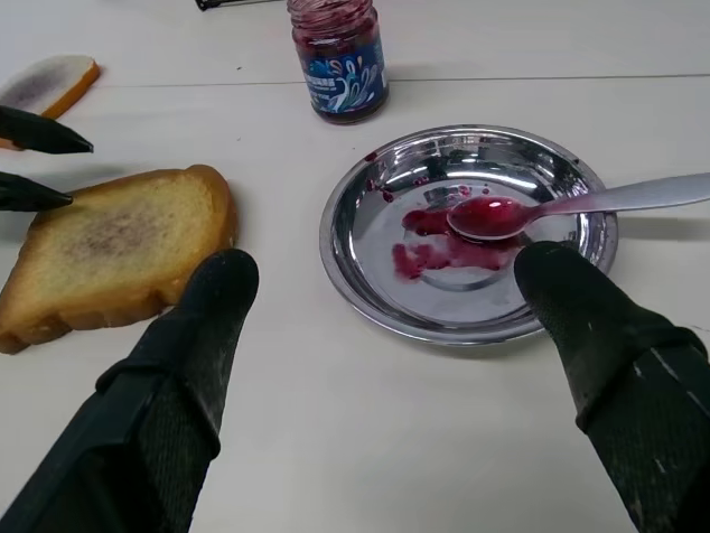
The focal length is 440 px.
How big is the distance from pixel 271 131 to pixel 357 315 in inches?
7.08

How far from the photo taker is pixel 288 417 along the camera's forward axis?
0.670 feet

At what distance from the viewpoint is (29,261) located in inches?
10.39

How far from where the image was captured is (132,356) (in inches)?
2.75

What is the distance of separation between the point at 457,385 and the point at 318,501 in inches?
3.03

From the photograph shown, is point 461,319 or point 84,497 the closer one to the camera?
point 84,497

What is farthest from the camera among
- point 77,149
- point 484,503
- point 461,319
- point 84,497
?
point 77,149

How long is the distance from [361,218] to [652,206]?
0.143 metres

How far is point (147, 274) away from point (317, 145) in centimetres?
14.8

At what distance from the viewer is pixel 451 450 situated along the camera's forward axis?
183 mm

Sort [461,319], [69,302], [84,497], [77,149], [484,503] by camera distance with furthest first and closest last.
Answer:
[77,149] > [69,302] > [461,319] > [484,503] > [84,497]

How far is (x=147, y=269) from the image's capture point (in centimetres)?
24.5

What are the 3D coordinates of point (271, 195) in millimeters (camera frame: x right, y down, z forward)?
(-55, -47, 293)

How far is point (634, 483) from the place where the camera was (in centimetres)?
7.0

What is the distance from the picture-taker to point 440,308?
0.711ft

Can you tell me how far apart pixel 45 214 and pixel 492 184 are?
290 millimetres

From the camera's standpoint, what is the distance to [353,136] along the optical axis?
0.316 metres

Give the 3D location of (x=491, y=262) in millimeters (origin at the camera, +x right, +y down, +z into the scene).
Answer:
(70, -2, 229)

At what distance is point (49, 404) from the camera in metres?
0.230

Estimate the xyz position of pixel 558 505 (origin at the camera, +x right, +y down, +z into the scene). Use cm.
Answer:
(7.5, 8.8, 16.2)

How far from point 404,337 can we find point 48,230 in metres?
0.238

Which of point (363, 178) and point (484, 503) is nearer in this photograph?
point (484, 503)

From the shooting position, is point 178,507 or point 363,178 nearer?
point 178,507
